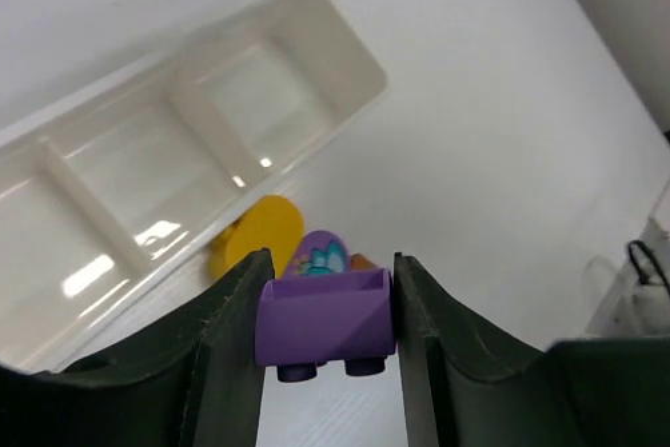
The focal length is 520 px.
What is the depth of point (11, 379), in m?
0.040
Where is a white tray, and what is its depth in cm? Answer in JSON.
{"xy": [98, 192], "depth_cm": 30.1}
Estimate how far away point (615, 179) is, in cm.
59.2
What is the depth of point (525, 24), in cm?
58.8
